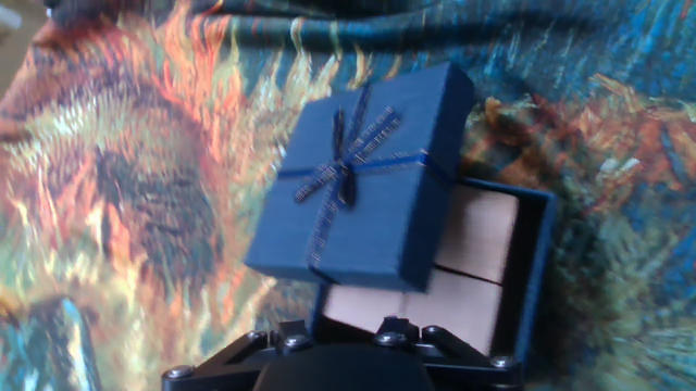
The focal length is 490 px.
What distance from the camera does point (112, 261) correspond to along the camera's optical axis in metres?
0.50

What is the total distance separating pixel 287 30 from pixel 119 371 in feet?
1.21

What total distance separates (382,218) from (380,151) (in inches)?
2.09

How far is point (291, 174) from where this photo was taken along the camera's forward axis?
396mm

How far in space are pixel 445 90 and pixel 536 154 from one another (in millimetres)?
107

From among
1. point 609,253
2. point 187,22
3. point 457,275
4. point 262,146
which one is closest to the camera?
point 457,275

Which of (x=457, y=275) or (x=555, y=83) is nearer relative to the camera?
(x=457, y=275)

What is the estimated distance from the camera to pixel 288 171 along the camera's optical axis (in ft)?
1.32

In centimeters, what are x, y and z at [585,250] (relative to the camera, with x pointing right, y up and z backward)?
(17.5, -4.4, -36.9)

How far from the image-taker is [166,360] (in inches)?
18.60

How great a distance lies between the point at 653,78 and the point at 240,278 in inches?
14.85

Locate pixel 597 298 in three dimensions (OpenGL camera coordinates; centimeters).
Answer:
(18.1, -7.9, -36.3)

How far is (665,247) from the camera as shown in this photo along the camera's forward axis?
35.4 cm

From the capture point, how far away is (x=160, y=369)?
1.552 ft

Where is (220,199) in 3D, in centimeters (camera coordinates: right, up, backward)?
(-12.6, -0.8, -47.2)

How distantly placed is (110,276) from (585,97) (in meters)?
0.47

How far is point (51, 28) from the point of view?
0.49 metres

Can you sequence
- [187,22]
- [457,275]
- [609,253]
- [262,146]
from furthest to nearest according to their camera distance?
[187,22] → [262,146] → [609,253] → [457,275]

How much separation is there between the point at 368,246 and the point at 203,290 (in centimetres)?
22.7

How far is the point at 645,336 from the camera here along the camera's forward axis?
13.86 inches

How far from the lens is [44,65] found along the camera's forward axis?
0.52m

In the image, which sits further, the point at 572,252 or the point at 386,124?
the point at 572,252
